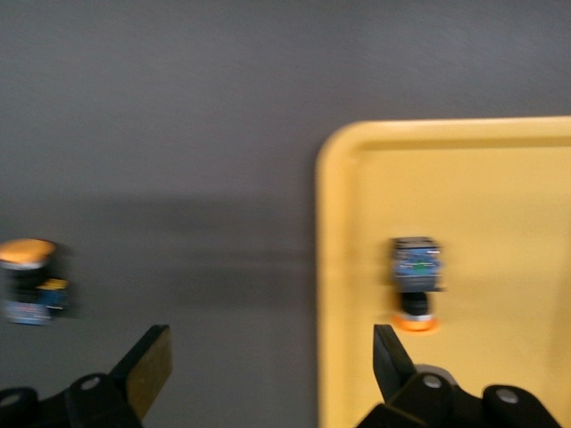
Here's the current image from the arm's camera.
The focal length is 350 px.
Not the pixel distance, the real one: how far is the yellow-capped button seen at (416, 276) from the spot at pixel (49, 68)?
~14.2 inches
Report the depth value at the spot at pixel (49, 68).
~11.7 inches
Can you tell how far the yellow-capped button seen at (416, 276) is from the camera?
~11.0 inches
